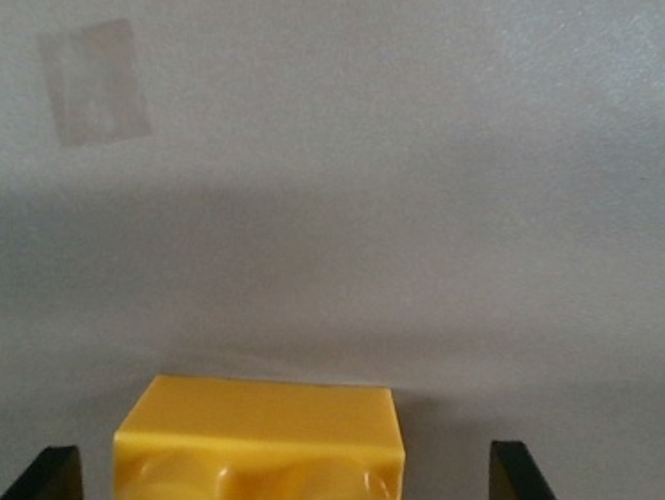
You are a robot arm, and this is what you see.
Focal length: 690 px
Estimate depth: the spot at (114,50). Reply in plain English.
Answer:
The range from the camera to the spot at (114,50) is 169 mm.
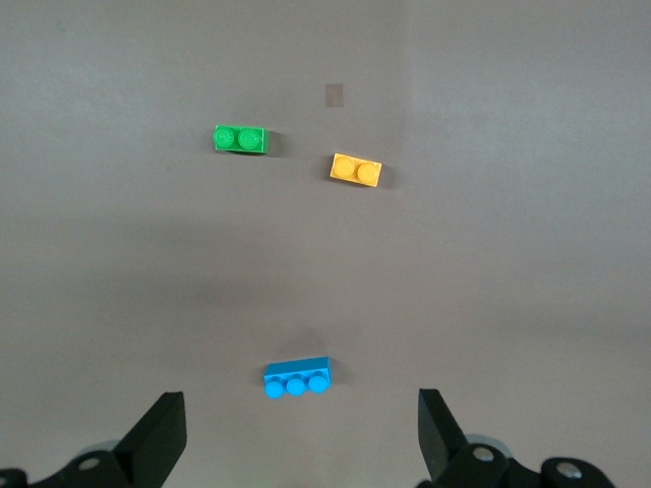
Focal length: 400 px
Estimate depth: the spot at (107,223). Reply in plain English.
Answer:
The range from the camera to the spot at (107,223) is 569 mm.
